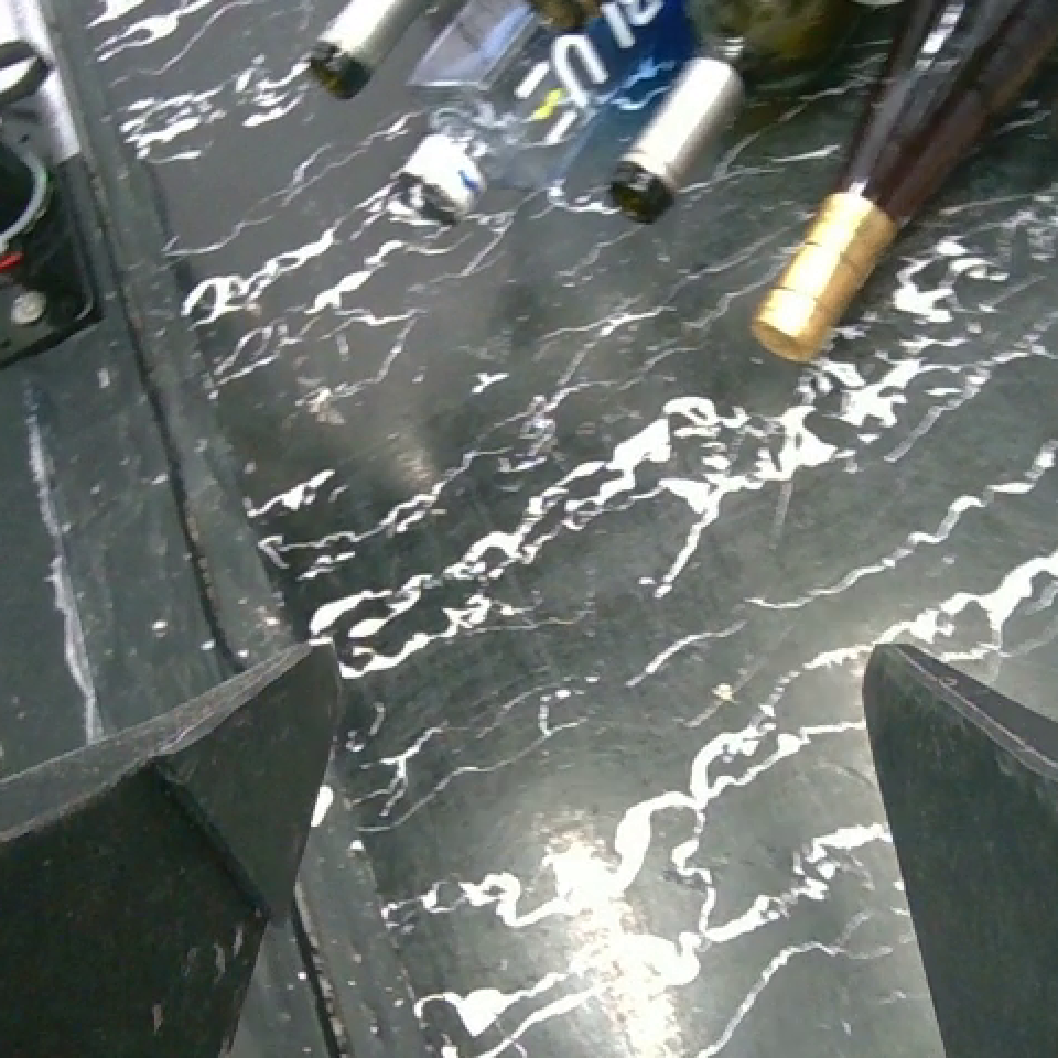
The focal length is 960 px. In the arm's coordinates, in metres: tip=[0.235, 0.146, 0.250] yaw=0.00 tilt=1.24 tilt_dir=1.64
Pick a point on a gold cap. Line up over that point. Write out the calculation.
Gold cap: pixel (825, 274)
Spot straight below the gripper: (729, 799)
Gap right in the picture ≈ 0.053 m
Gap up in the picture ≈ 0.190 m
Picture right, in the arm's axes = (cos(yaw), sin(yaw)) = (cos(0.00), sin(0.00)) = (1.000, 0.000)
Picture up, in the arm's axes = (-sin(yaw), cos(yaw)) = (0.000, 1.000)
Move = gap right · picture right + gap up · picture up = 0.053 · (1.000, 0.000) + 0.190 · (0.000, 1.000) = (0.053, 0.190) m
Target = tip + move = (0.235, 0.146) + (0.053, 0.190) = (0.288, 0.336) m
Distance to move = √(0.053² + 0.190²) = 0.197 m
Already lined up (within 0.02 m)? 0.197 ≥ 0.02, so no
